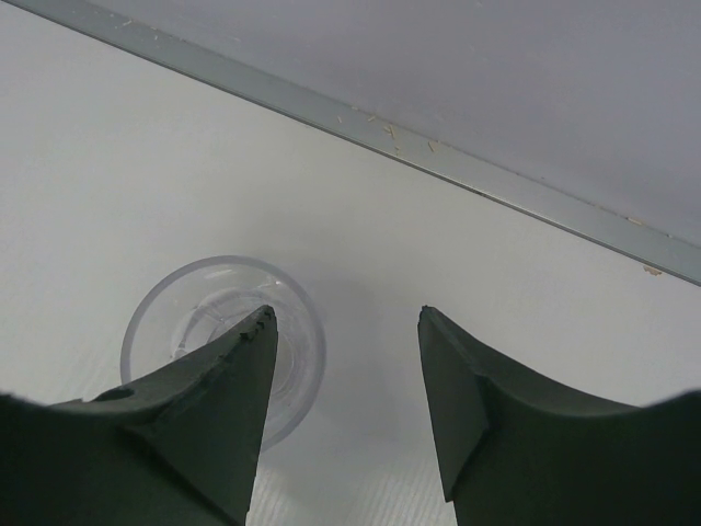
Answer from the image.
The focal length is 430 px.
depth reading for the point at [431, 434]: 7.7 in.
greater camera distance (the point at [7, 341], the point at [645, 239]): The point at [645, 239].
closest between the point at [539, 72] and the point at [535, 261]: The point at [539, 72].
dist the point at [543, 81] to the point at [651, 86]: 1.7 in.
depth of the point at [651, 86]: 7.0 in.
